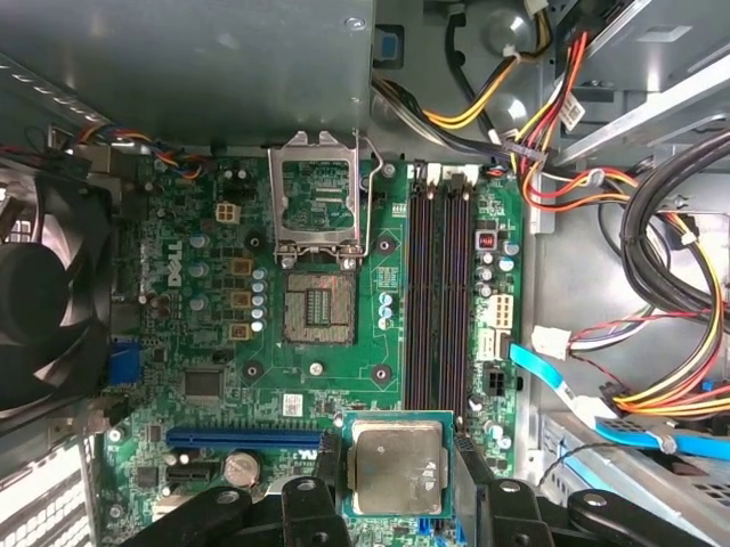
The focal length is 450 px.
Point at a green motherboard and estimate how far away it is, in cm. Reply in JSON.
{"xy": [207, 343], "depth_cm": 26.1}
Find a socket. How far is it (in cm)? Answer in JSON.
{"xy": [317, 309], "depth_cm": 25.9}
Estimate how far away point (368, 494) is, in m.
0.153
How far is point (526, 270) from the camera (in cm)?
27.3
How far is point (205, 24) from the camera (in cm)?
13.4
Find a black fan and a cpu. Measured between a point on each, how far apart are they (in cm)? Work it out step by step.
Black fan: pixel (40, 309), depth ≈ 16.6 cm
Cpu: pixel (398, 465), depth ≈ 15.2 cm
Offset in the image plane ≈ 14.2 cm
Depth offset = 16.6 - 15.2 = 1.4 cm
Total distance = √(offset in the image plane² + depth offset²) = √(14.2² + 1.4²) = 14.3 cm
